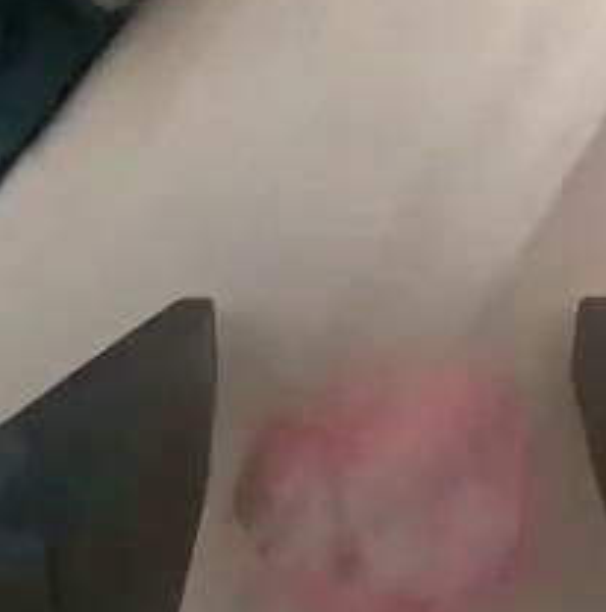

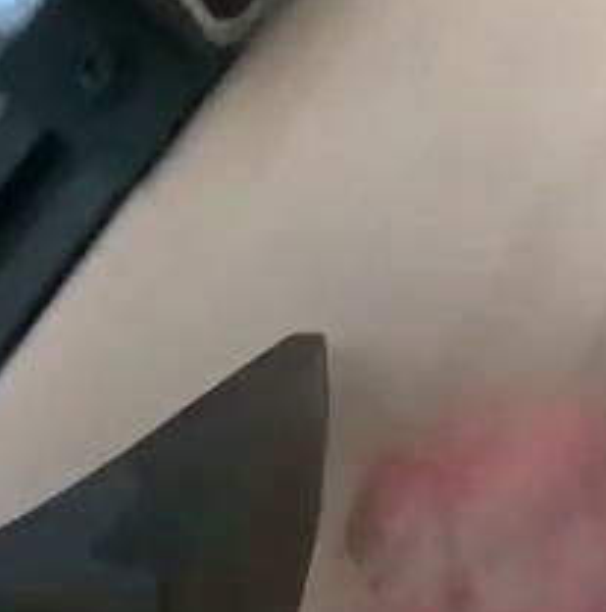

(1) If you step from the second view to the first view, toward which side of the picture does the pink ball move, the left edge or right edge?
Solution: left edge
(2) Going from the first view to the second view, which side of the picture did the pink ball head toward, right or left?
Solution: right
